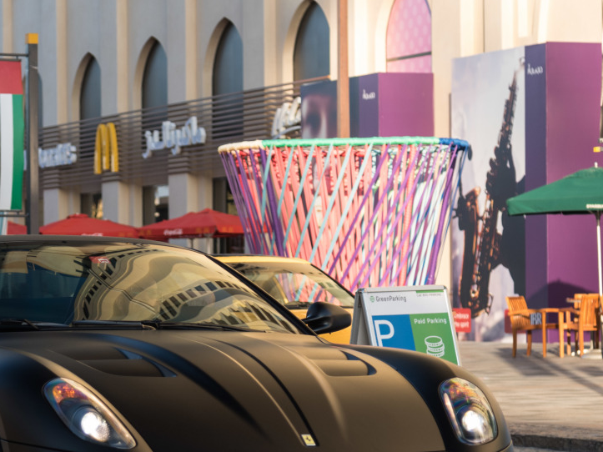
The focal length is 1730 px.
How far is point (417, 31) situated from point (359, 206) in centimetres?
1286

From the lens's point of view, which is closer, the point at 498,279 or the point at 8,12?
the point at 498,279

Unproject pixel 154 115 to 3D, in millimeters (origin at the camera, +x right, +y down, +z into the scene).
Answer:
(-3437, -2588, 40444)

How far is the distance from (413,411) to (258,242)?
1358 cm

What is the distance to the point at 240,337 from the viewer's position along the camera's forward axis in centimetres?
699

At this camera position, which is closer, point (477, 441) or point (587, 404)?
point (477, 441)

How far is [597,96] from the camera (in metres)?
27.1

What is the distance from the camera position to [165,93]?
135ft

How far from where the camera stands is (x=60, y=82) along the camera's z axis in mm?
45346

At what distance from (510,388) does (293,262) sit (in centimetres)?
343

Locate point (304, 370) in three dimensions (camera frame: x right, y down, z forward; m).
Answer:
(0.01, 0.55, 6.52)

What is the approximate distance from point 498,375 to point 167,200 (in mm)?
21148

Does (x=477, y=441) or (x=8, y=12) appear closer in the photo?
(x=477, y=441)

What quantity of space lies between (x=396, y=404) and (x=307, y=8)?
28.6 m

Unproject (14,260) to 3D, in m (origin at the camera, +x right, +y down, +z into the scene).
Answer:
(-1.24, 0.15, 7.42)

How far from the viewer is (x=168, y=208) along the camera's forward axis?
40624 mm

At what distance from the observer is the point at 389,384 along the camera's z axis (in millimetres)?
6542

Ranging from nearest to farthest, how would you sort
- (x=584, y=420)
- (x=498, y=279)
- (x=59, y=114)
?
1. (x=584, y=420)
2. (x=498, y=279)
3. (x=59, y=114)

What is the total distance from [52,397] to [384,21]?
86.3 feet

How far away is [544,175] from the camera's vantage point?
2728cm

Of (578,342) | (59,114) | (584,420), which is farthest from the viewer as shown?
(59,114)

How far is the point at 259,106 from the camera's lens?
116 feet

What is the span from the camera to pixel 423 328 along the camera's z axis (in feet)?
41.6
